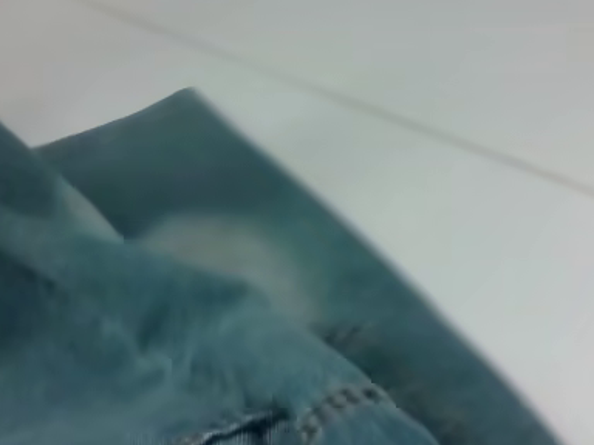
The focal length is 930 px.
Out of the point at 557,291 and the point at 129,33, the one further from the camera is the point at 129,33.
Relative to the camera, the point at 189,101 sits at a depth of 0.62 m.
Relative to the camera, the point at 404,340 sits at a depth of 0.42 m.
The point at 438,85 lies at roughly 0.59 m from the camera.
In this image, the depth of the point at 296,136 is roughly 0.57 m.
